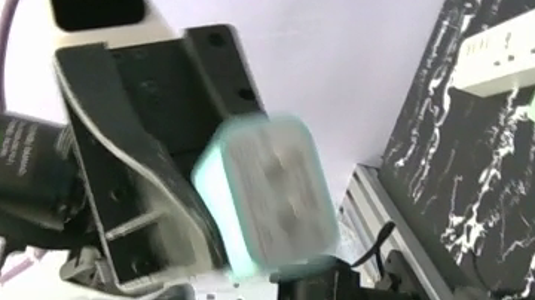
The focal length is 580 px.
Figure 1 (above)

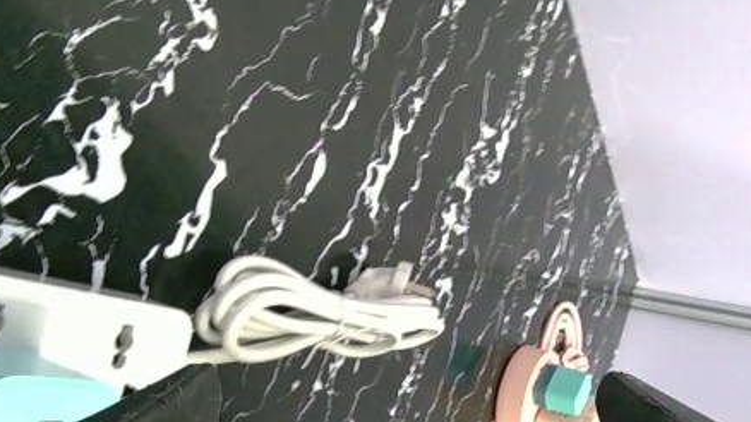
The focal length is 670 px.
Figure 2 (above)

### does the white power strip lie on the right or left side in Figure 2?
Left

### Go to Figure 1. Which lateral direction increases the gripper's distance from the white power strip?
Left

